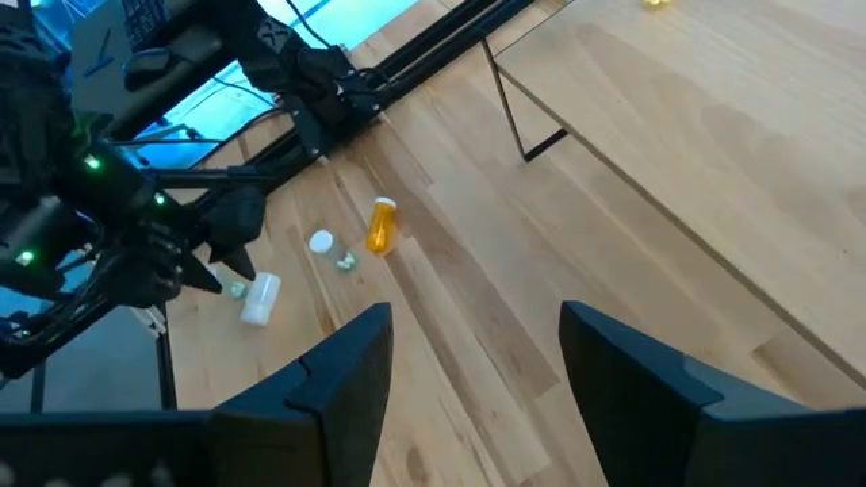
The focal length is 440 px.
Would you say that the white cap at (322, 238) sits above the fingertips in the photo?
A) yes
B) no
A)
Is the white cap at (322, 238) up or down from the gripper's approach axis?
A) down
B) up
A)
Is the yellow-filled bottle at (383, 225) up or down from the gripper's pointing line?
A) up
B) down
B)
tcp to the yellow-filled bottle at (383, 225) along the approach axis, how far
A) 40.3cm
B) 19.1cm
A)
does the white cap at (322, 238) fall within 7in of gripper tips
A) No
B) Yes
A)
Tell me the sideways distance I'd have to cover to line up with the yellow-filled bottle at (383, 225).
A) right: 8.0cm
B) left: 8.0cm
B)
